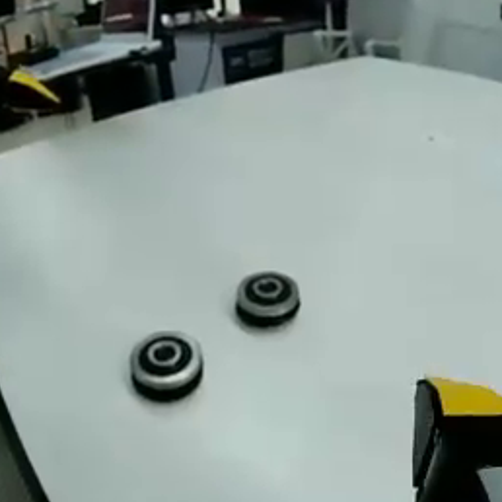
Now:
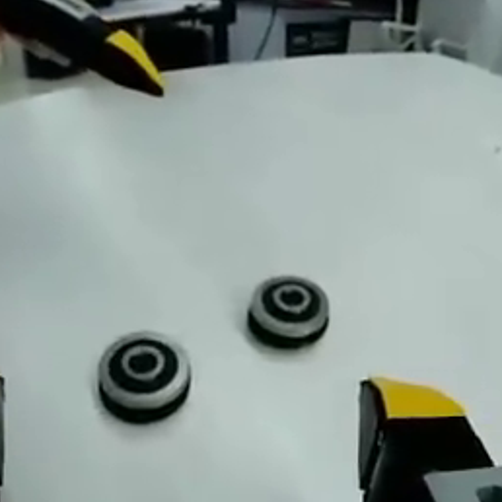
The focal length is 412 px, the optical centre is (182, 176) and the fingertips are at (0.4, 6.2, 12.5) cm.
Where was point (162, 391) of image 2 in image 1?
[182, 373]
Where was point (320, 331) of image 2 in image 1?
[294, 309]
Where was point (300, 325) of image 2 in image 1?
[277, 307]
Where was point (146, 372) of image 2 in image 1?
[168, 360]
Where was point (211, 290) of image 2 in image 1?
[201, 293]
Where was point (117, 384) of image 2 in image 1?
[146, 371]
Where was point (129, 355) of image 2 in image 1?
[153, 349]
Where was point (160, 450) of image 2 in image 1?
[185, 423]
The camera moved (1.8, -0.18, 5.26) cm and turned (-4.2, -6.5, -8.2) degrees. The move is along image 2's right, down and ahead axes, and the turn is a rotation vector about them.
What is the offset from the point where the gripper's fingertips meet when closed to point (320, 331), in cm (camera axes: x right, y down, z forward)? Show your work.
Match in image 1: (294, 309)
Lens distortion: too large to triangulate
Depth ≈ 19.0 cm
Right of the camera ≈ 7.0 cm
Down from the camera ≈ 7.9 cm
Offset = (right, down, depth) − fingertips = (7.0, 7.9, 19.0) − (0.4, 6.2, 12.5) = (6.6, 1.7, 6.5) cm
Between the fingers? no
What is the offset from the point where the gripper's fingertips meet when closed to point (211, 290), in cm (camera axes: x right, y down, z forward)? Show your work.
Match in image 1: (201, 293)
Lens distortion: small
Without the rotation = (201, 293) rotated by (4.2, 6.5, 8.2) degrees = (233, 267)
Parallax in y = 267 − 290 = -23 px
Pixels from centre = 267 − 176 = 91 px
Depth = (focal length × move down − pixels from centre × move ahead) ÷ parallax = (412 × (-0.18) − 91 × 5.26) ÷ (-23) = (-74.16 − 478.66) ÷ (-23) = -552.82 ÷ (-23) = 24.0 cm
Right of the camera ≈ 1.7 cm
Down from the camera ≈ 6.9 cm
Offset = (right, down, depth) − fingertips = (1.7, 6.9, 24.0) − (0.4, 6.2, 12.5) = (1.3, 0.7, 11.5) cm
Between the fingers? no
